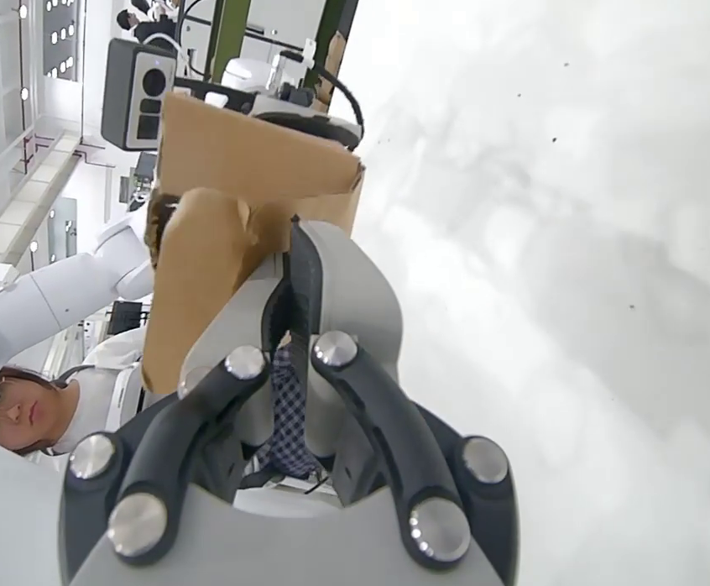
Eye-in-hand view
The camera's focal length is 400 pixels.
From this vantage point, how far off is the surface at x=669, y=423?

Around 9.2 in.

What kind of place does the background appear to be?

A bright indoor lab or workshop

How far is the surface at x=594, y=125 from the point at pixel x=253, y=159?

My estimate is 9.3 in.

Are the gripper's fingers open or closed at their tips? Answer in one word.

Closed

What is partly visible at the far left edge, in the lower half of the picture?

A person's face

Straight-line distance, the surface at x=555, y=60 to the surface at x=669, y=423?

My estimate is 9.6 in.

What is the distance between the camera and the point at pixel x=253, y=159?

Around 5.6 in.

